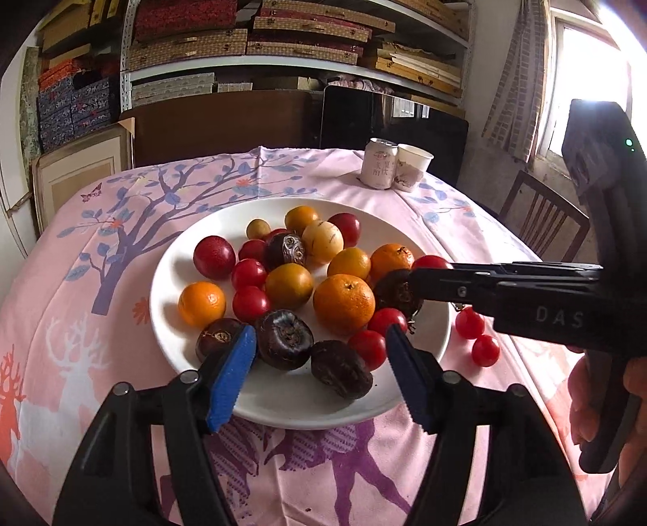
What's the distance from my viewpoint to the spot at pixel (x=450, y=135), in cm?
around 118.7cm
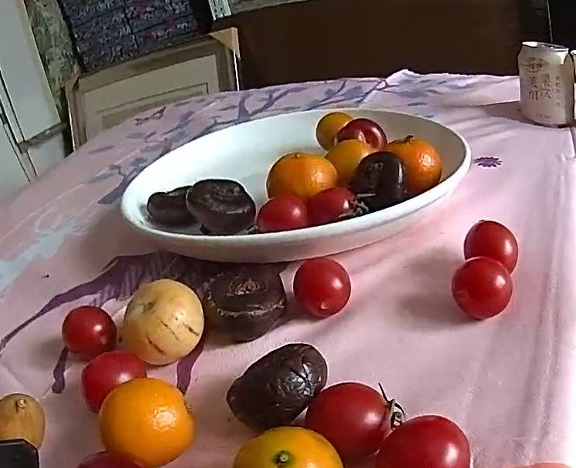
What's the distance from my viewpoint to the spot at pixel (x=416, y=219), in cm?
around 26.9cm
